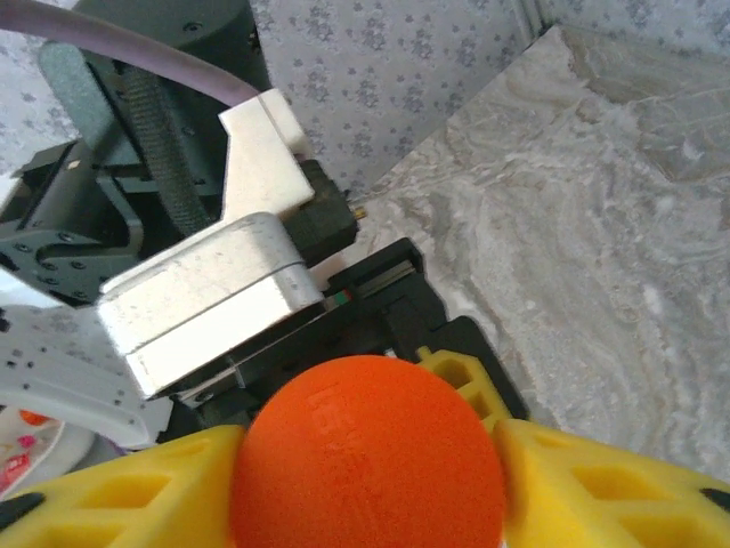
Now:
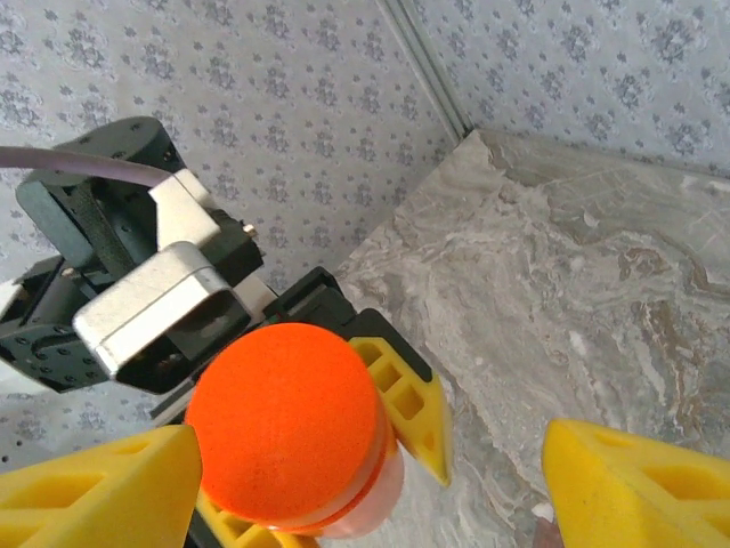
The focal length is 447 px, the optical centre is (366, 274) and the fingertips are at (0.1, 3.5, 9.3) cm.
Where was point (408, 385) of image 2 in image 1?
[497, 421]
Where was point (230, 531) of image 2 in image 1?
out of view
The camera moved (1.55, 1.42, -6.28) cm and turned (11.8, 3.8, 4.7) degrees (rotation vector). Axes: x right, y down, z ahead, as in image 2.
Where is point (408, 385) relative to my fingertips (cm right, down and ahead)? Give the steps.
In image 1: (497, 421)
Lens distortion: small
Corrected for the turn = (497, 421) rotated by (-11.8, -3.8, -4.7) degrees = (492, 517)
Shift in y = 517 - 385 = 132 px
Pixels from centre = 517 - 274 = 243 px
Depth = (focal length * move down - pixels from centre * move ahead) / shift = (447 * 1.42 - 243 * (-6.28)) / 132 = (634.74 - (-1526.04)) / 132 = 2160.78 / 132 = 16.4 cm
Right of the camera = (x - centre x) * depth / focal length = (408 - 366) * 16.4 / 447 = 1.5 cm
Down from the camera = (y - centre y) * depth / focal length = (385 - 274) * 16.4 / 447 = 4.1 cm
Offset = (right, down, depth) - fingertips = (1.5, 4.1, 16.4) - (0.1, 3.5, 9.3) = (1.4, 0.6, 7.1) cm
Would the fingertips close on that exact spot? no
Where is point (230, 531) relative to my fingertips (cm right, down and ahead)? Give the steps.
In image 1: out of view, so can't triangulate
Estimated depth: about 15.1 cm
Right of the camera = (x - centre x) * depth / focal length = (230 - 366) * 15.1 / 447 = -4.6 cm
Down from the camera = (y - centre y) * depth / focal length = (531 - 274) * 15.1 / 447 = 8.7 cm
Offset = (right, down, depth) - fingertips = (-4.6, 8.7, 15.1) - (0.1, 3.5, 9.3) = (-4.7, 5.2, 5.8) cm
Would the fingertips close on that exact spot? no
